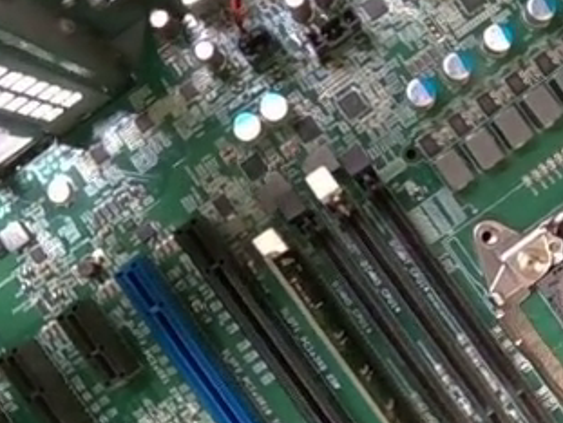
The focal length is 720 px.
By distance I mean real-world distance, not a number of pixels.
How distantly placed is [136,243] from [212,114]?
0.044 meters

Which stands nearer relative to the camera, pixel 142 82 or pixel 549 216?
pixel 549 216

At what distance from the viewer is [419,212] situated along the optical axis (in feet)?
0.668

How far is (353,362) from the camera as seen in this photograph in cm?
20.3

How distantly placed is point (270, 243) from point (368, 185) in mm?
30

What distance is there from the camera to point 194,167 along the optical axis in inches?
8.41

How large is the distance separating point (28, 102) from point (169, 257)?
5.8cm

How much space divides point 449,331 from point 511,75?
0.252 ft

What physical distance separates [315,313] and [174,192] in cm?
5.4

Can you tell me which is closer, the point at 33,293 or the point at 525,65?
the point at 525,65

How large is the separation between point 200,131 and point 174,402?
0.079 metres

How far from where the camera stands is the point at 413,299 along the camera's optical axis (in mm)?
199

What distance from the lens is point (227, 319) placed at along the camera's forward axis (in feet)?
0.695

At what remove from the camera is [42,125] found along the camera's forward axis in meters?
0.205

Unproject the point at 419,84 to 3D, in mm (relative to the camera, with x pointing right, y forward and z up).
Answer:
(38, 195, 35)

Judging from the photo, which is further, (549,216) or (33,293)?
(33,293)

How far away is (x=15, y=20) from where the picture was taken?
16.1 cm

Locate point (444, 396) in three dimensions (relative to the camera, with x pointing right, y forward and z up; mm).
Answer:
(47, 200, -53)

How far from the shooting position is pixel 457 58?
0.193 meters

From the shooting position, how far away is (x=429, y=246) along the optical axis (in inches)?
8.01

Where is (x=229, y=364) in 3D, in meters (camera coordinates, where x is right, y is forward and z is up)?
(-0.015, 0.212, -0.044)
